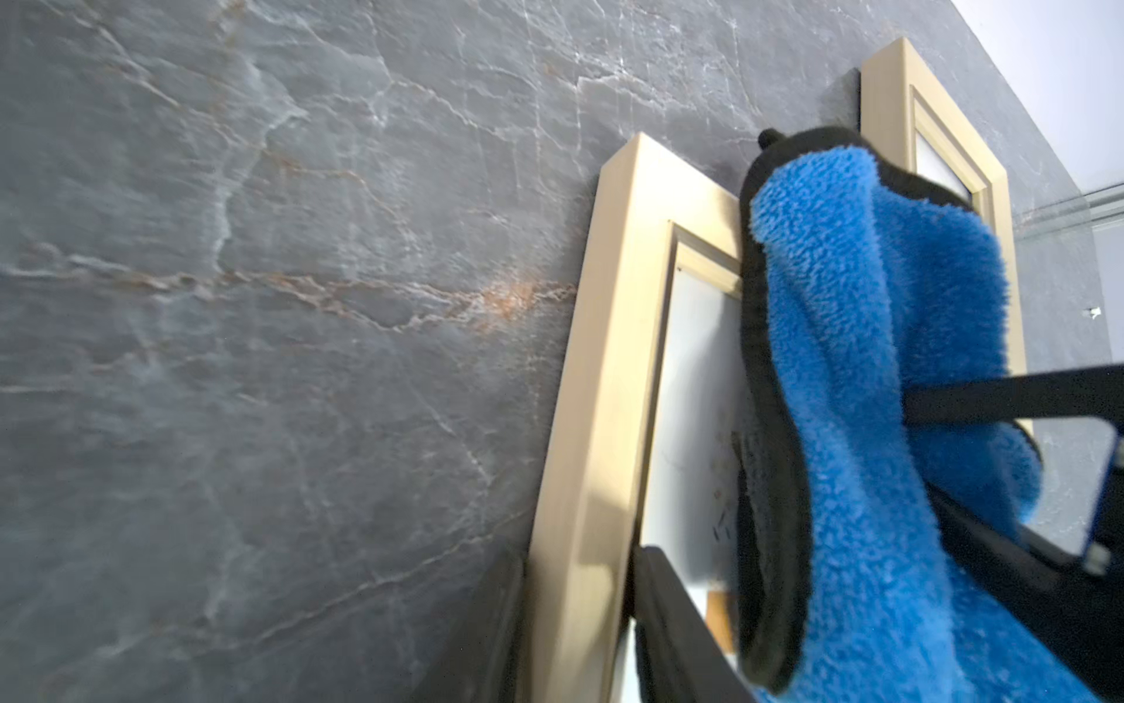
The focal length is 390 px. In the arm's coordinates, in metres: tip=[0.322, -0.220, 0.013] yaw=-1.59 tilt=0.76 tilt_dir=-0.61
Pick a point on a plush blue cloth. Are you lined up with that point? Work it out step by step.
Plush blue cloth: at (887, 289)
Spot straight below the gripper: (562, 569)
Offset right in the picture ≈ 0.081 m
Offset up in the picture ≈ 0.066 m
Picture right, in the arm's axes = (cos(yaw), sin(yaw)) = (cos(-1.59), sin(-1.59)) = (-0.019, -1.000)
Picture up, in the arm's axes = (-sin(yaw), cos(yaw)) = (1.000, -0.019)
Move = offset right * picture right + offset up * picture up = 0.081 * (-0.019, -1.000) + 0.066 * (1.000, -0.019) = (0.064, -0.082) m
New position = tip + move = (0.322, -0.220) + (0.064, -0.082) = (0.386, -0.302) m
Length of the move = sqrt(0.064^2 + (-0.082)^2) = 0.104 m
Lined up (within 0.02 m)? 0.104 >= 0.02, so no
